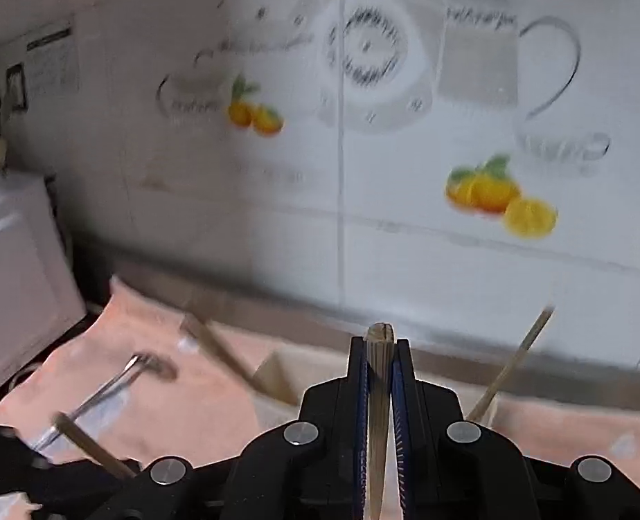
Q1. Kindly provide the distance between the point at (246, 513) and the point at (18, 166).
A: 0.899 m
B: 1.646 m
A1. A

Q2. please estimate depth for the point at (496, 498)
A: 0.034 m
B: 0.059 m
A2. B

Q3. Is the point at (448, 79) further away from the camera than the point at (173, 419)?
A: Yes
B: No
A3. B

